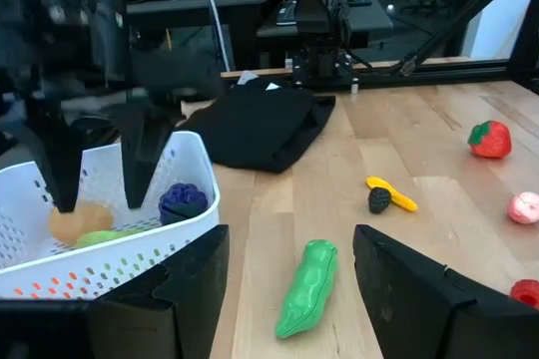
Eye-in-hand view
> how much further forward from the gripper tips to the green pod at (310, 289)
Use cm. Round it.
10 centimetres
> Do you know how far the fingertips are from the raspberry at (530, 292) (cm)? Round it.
22 centimetres
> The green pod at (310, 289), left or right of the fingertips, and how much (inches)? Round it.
Right 1 inch
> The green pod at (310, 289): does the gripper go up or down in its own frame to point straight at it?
Down
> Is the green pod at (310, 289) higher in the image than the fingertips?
No
